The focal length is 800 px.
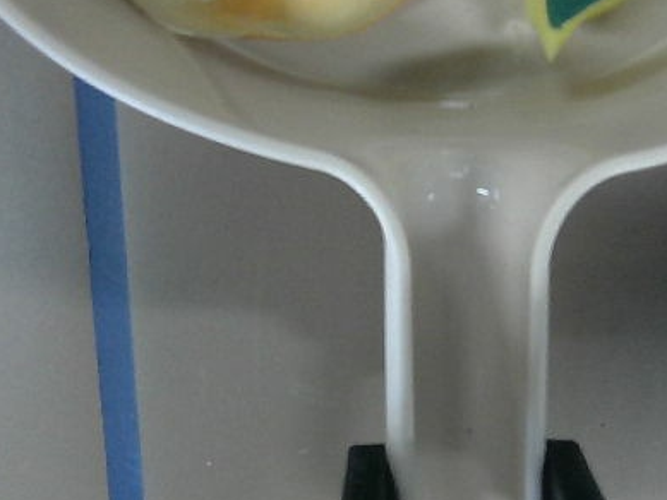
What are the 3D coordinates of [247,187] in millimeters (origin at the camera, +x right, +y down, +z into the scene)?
(-22, -16, 210)

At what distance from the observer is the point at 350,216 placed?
0.211 meters

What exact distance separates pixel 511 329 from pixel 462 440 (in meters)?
0.025

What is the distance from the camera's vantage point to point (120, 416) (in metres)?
0.227

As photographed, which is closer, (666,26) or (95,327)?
(666,26)

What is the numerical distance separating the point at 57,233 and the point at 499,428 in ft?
0.418

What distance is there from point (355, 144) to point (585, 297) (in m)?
0.089

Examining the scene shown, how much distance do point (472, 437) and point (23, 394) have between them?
13.3 centimetres

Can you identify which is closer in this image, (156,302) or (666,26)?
(666,26)

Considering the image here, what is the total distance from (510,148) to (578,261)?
2.42 inches

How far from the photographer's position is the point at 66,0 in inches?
6.45

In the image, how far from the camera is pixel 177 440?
0.748 ft

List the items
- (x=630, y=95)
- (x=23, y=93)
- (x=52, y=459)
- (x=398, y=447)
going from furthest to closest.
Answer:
(x=52, y=459) > (x=23, y=93) > (x=630, y=95) > (x=398, y=447)

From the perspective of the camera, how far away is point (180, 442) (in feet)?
0.749

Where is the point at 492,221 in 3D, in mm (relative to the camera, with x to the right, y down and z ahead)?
(31, -6, 154)

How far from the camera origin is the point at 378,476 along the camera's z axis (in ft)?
0.451

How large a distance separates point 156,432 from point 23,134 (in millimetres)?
87

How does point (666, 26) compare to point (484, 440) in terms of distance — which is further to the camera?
point (666, 26)

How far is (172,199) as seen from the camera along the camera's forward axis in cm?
21.2

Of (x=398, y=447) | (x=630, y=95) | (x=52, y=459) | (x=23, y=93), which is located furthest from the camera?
(x=52, y=459)

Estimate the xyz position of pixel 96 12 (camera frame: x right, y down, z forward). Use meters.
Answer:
(-0.047, -0.048, 0.169)

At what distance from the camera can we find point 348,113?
0.619 feet

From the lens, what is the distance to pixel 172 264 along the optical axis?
216 mm
